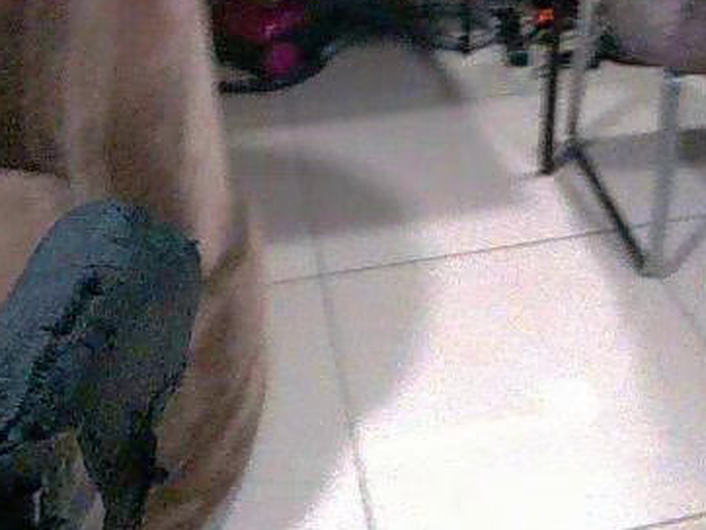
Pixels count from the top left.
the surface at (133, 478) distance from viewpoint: 3 inches.
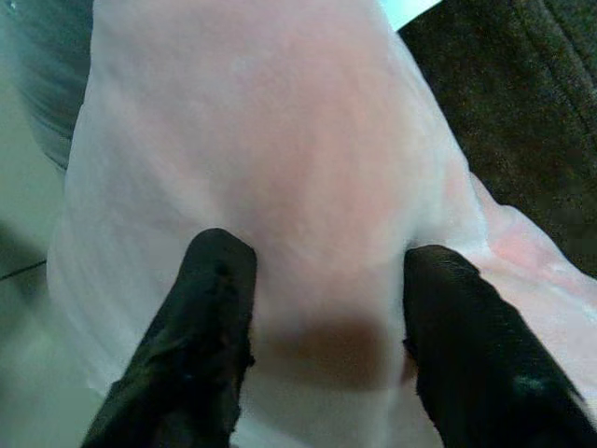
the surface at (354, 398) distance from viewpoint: 4 inches.
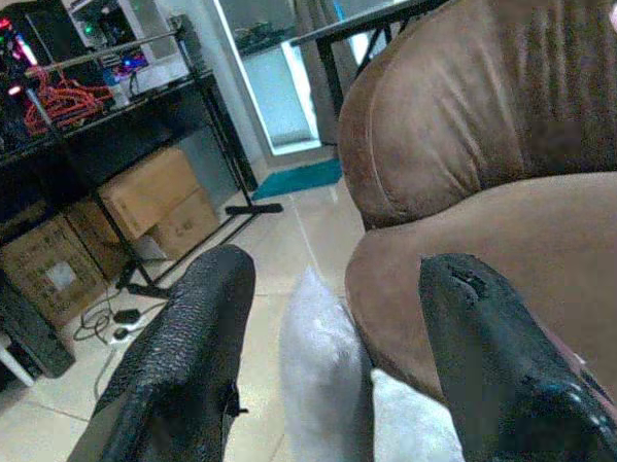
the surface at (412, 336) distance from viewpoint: 21 inches.
